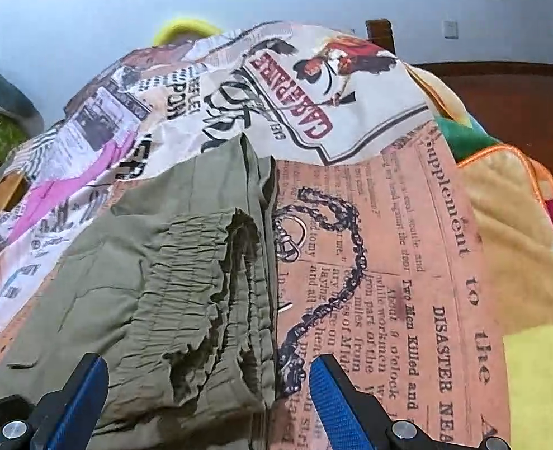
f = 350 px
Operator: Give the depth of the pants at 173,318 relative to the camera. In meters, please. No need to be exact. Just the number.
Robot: 0.19
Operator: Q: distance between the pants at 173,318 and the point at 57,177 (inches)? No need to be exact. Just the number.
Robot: 22
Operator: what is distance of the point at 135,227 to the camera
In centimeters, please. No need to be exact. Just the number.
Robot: 27
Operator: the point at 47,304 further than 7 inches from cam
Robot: Yes.
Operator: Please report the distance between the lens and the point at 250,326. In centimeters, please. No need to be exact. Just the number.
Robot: 20
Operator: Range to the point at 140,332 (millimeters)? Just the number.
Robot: 179
